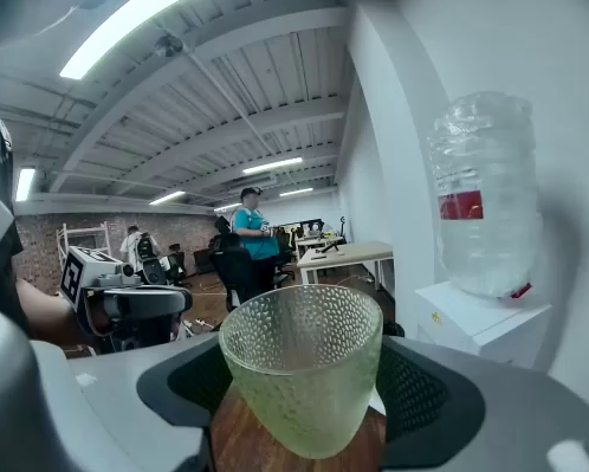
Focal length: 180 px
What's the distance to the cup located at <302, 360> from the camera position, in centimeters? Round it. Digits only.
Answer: 10
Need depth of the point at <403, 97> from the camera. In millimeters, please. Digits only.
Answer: 666
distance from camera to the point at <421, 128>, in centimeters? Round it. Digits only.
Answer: 64
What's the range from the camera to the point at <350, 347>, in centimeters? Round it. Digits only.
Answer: 9
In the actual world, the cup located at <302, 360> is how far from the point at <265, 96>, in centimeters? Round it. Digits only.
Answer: 315
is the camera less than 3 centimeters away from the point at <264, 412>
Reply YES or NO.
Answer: NO.
